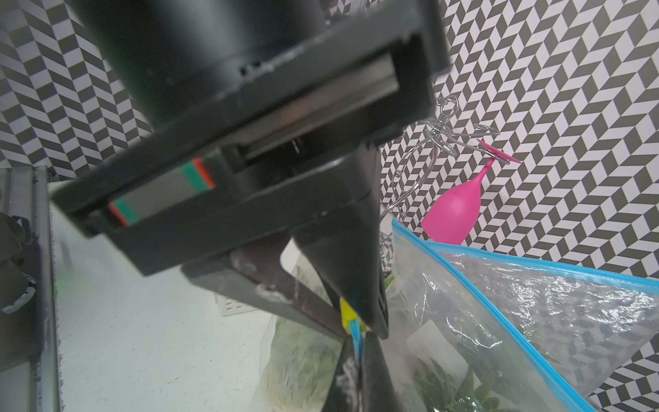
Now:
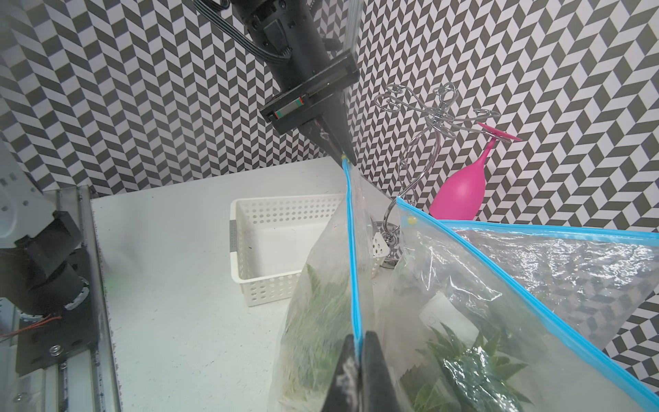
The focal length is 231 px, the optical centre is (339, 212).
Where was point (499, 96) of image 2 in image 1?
[499, 112]
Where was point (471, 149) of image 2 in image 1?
[466, 163]
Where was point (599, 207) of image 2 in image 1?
[588, 234]
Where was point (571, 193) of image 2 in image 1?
[562, 217]
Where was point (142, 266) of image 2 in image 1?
[104, 263]
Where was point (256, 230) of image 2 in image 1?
hidden
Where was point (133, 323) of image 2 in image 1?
[86, 331]
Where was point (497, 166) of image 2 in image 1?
[491, 183]
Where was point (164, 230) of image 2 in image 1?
hidden
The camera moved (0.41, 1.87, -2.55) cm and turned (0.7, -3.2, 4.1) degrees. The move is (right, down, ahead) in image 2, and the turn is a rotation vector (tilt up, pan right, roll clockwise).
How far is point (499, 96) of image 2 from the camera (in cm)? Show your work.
Match in image 1: (499, 112)
Lens distortion: small, but non-square pixels can throw off triangulation
Depth by eye ≈ 50.0 cm
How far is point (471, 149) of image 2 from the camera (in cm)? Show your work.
Match in image 1: (466, 163)
Lens distortion: small
With the camera's turn undone = (466, 163) rotated by (-0.7, 3.2, -4.1) degrees = (479, 155)
Disparity in x = 479 − 471 = 8 px, too small to triangulate
Depth by eye ≈ 56.9 cm
